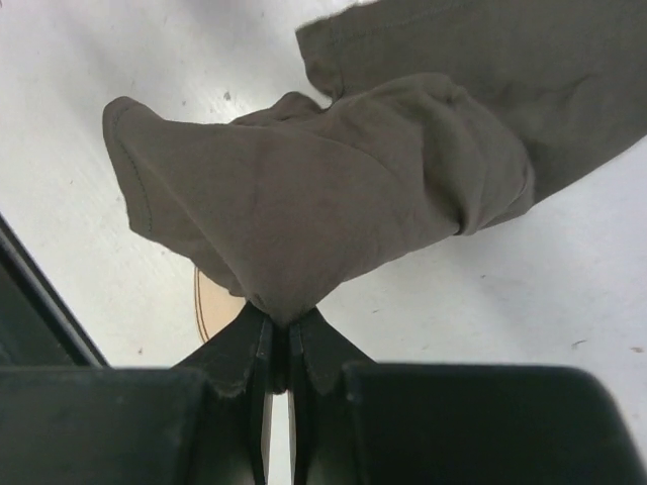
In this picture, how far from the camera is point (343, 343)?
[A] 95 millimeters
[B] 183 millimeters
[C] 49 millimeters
A
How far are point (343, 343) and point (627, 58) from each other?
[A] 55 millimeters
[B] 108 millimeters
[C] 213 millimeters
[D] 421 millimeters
C
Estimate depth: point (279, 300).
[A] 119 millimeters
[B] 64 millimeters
A
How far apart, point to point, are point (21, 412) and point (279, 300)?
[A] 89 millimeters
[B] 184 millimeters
A
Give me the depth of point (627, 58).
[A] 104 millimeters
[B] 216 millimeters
B
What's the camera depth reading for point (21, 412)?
30 millimeters.
